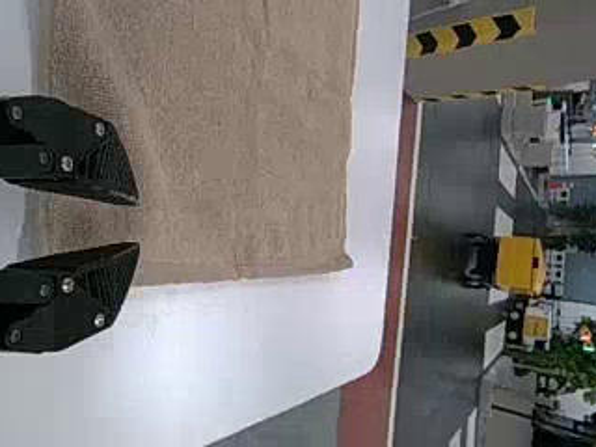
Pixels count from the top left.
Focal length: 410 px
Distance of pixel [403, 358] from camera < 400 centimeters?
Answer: Yep.
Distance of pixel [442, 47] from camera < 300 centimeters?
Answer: Yep.
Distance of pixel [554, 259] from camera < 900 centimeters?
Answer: Nope.
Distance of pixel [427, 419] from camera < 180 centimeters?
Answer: Nope.
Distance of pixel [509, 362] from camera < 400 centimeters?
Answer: Nope.
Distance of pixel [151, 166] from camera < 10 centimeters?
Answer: Nope.
